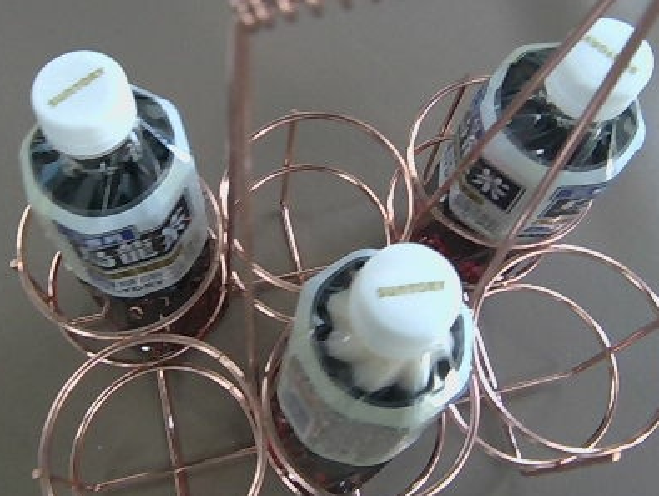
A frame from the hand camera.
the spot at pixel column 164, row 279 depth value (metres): 0.32
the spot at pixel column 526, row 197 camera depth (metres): 0.31
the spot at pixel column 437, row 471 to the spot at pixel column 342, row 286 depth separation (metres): 0.17
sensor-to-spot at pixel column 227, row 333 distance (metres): 0.43
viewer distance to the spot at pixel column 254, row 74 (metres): 0.49
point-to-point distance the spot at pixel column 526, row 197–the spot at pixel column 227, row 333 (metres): 0.19
